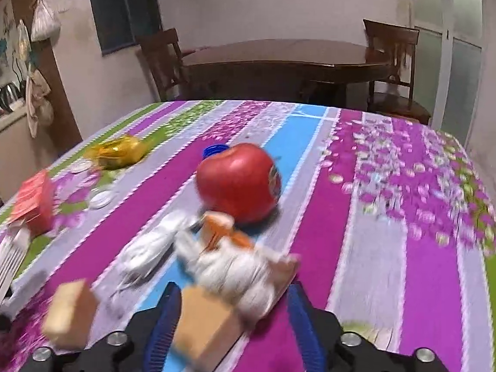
the red apple at (x=240, y=184) width estimate ... 70 millimetres
farther item, the red apple at (x=240, y=184) vs the crumpled white cloth at (x=234, y=271) ... The red apple
distance the tan sponge cube at (x=206, y=331) to the red apple at (x=240, y=184) ... 114 millimetres
